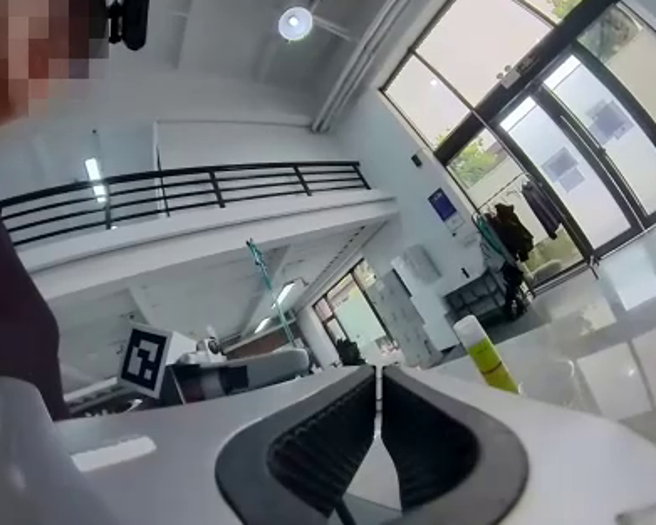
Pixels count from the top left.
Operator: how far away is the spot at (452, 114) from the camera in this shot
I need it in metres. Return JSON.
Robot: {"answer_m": 3.19}
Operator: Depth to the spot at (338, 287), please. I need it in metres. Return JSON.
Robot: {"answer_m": 6.38}
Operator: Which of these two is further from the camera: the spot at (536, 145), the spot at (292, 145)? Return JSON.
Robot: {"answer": "spot at (292, 145)"}
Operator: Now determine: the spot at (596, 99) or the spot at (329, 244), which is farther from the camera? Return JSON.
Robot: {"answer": "spot at (329, 244)"}
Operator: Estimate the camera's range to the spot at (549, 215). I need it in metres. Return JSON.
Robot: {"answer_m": 2.19}
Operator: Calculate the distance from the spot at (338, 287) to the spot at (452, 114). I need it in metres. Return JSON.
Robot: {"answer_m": 4.60}
